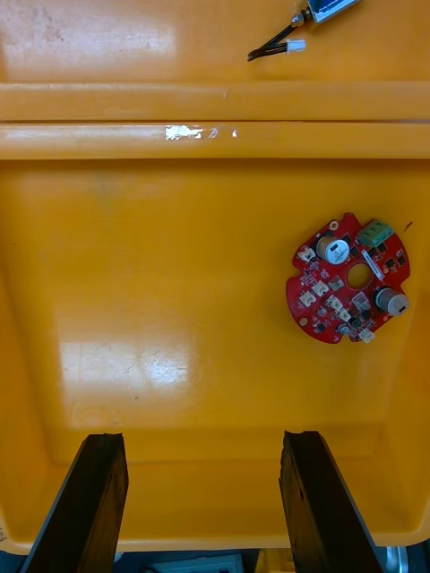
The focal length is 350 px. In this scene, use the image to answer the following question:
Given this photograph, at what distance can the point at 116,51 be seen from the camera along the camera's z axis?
0.196 meters

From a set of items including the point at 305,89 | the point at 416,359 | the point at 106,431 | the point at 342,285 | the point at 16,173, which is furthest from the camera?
the point at 106,431

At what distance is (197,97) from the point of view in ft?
0.485

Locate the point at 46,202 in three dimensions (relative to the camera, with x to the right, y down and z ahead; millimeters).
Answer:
(-104, -49, 227)

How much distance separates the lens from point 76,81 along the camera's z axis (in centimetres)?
20.2

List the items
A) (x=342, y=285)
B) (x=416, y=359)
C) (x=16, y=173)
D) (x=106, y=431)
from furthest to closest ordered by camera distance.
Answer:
1. (x=106, y=431)
2. (x=416, y=359)
3. (x=342, y=285)
4. (x=16, y=173)

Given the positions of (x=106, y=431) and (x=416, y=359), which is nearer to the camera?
(x=416, y=359)

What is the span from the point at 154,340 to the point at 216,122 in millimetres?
171

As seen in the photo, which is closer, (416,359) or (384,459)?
(416,359)

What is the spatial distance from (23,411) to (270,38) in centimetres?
30.9

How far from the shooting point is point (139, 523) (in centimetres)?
27.9

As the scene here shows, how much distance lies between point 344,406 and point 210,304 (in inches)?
6.04

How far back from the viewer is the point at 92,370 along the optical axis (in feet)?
0.918

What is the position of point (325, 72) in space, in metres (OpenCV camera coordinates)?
(0.069, -0.119, 0.202)

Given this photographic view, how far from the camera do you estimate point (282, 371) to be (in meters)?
0.284

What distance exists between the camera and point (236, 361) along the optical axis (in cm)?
28.0

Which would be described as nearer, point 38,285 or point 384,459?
point 38,285

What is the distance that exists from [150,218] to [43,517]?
0.259m

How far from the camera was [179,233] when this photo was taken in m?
0.237

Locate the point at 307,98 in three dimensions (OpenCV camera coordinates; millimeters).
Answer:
(43, -76, 148)

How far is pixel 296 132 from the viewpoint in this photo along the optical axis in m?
0.155

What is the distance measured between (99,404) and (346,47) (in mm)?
307

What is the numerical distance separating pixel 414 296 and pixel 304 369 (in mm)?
100
